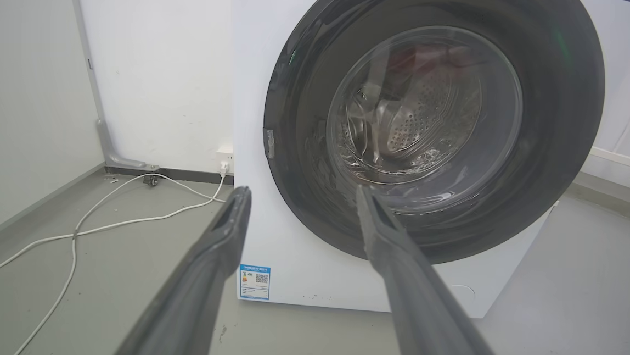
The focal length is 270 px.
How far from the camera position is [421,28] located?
360mm

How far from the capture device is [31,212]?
885mm

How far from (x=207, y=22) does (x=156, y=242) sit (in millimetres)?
737

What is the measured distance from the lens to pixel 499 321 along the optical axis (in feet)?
2.236

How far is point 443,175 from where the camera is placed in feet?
1.640

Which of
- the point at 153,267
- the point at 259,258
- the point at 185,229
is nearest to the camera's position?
the point at 259,258

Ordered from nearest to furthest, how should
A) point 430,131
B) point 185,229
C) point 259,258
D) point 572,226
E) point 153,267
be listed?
point 430,131 < point 259,258 < point 153,267 < point 185,229 < point 572,226

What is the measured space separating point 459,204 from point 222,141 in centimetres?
92.7

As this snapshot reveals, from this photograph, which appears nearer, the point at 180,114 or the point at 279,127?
the point at 279,127

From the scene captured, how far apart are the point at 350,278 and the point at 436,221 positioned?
0.232 metres

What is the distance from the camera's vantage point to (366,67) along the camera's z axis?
0.402 meters

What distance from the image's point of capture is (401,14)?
0.343 meters

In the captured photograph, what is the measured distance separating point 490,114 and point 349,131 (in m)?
0.229

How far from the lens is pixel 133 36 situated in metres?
0.885

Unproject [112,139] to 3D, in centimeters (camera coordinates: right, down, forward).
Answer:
(-84.9, -15.8, 108.6)

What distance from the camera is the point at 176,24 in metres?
0.869

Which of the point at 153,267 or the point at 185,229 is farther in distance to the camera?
the point at 185,229

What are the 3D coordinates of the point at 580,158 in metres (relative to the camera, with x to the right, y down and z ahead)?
(0.396, -0.028, 0.388)

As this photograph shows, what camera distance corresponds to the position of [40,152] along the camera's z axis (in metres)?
0.803

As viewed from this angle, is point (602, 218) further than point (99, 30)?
Yes

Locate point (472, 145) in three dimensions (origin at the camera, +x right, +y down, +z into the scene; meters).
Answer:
(0.274, -0.055, 0.468)

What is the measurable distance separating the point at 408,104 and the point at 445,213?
0.675 feet

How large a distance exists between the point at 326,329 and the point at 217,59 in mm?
914
